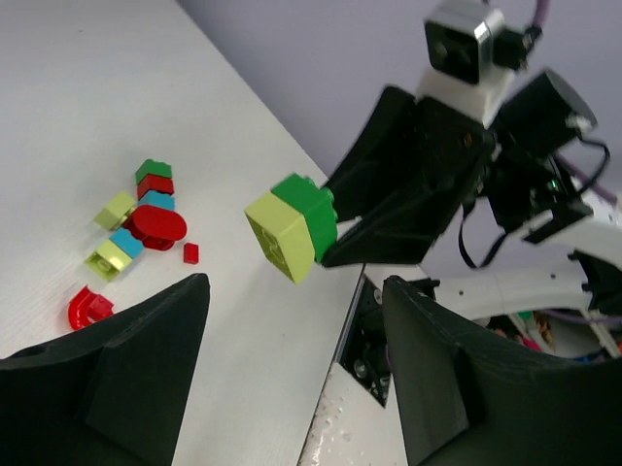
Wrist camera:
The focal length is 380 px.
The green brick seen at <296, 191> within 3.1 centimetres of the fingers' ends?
no
